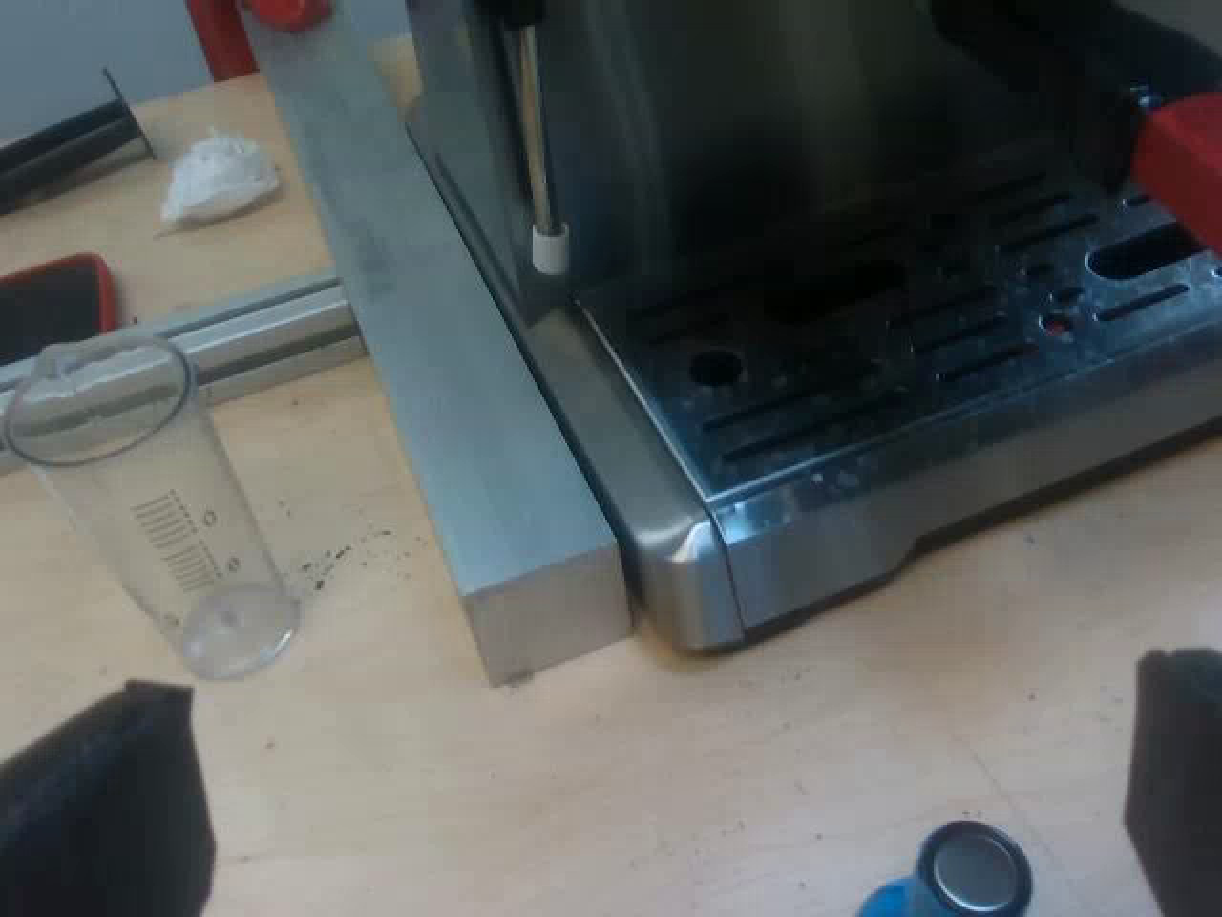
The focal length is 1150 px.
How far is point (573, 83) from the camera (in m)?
0.367
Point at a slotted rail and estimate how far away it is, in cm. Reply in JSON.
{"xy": [249, 329], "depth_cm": 47.5}
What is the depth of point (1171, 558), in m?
0.393
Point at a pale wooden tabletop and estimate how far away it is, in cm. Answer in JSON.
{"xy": [802, 765], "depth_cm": 35.5}
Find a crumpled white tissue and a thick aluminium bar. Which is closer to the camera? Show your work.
Crumpled white tissue: at (216, 176), depth ≈ 56.0 cm
Thick aluminium bar: at (449, 402), depth ≈ 40.3 cm
Depths: 40.3 < 56.0
Closer: thick aluminium bar
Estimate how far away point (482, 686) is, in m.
0.384
